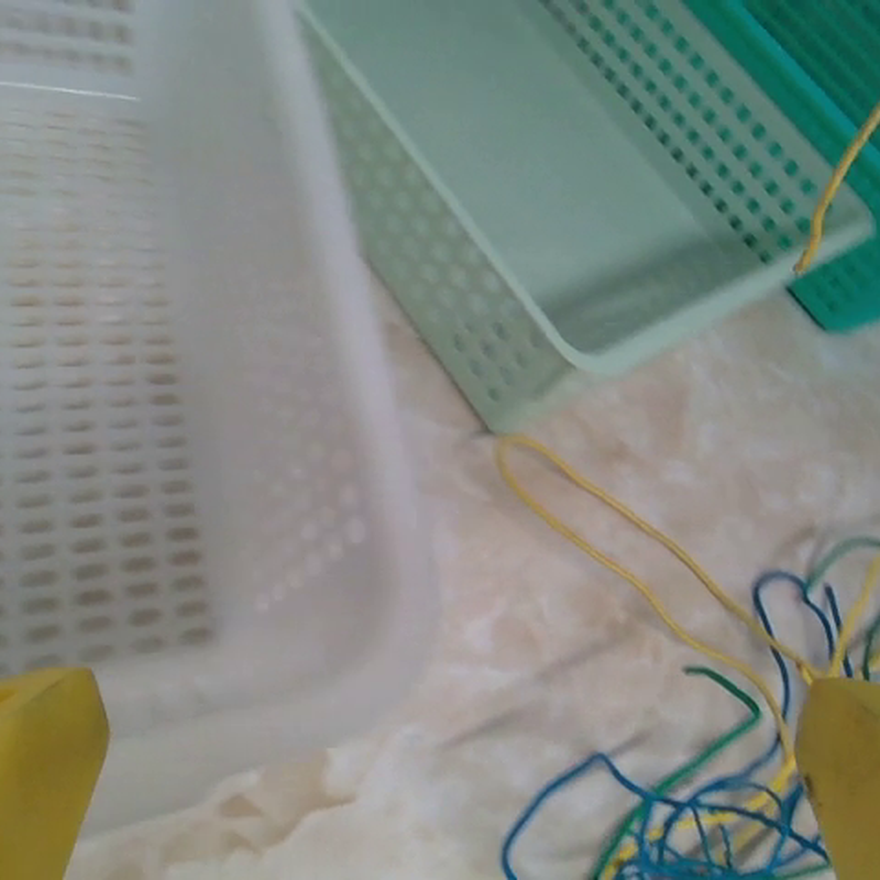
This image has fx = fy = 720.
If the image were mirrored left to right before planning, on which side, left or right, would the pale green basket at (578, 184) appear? left
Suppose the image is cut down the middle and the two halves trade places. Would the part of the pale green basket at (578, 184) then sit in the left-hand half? yes
